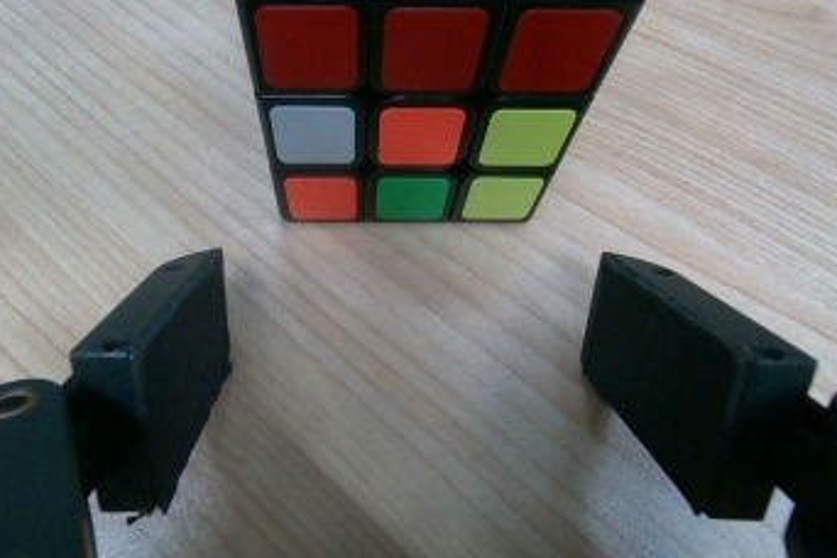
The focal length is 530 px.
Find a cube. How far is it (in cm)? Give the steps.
Pixel: (436, 96)
Edge pixels: (255, 96), (593, 96)
Size in pixels = 593 - 255 = 338 px
Actual size ≈ 5.4 cm
Distance from the camera = focal length × actual size / size in pixels = 530 × 5.4 / 338 = 8.5 cm
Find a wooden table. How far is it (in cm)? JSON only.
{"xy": [20, 155], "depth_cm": 12.9}
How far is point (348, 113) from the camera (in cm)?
8.9
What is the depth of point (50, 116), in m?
0.135
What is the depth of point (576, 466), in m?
0.094
